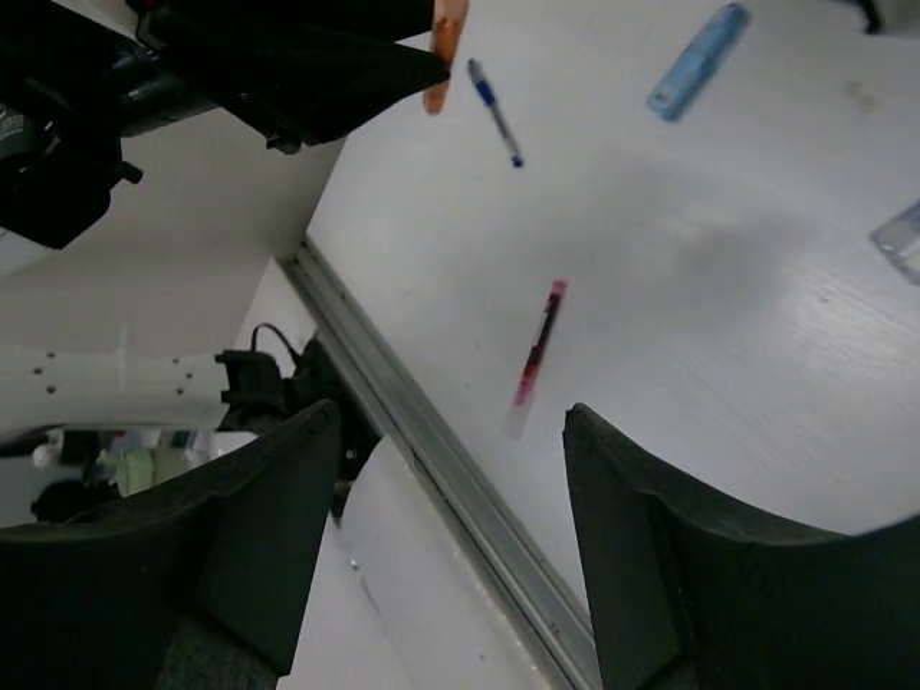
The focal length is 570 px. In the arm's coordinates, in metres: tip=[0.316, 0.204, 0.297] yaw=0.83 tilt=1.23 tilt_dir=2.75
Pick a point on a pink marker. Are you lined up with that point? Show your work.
Pink marker: at (522, 401)
Where the gripper would land, going straight down: (782, 441)
Error right in the picture ≈ -0.204 m
Error up in the picture ≈ 0.040 m
Picture right, in the arm's axes = (cos(yaw), sin(yaw)) = (cos(0.83), sin(0.83)) = (0.675, 0.738)
Picture up, in the arm's axes = (-sin(yaw), cos(yaw)) = (-0.738, 0.675)
Move = error right · picture right + error up · picture up = -0.204 · (0.675, 0.738) + 0.040 · (-0.738, 0.675) = (-0.167, -0.124) m
New position = tip + move = (0.316, 0.204) + (-0.167, -0.124) = (0.149, 0.080) m
Distance to move = √((-0.167)² + (-0.124)²) = 0.208 m
Lined up (within 0.02 m)? 0.208 ≥ 0.02, so no
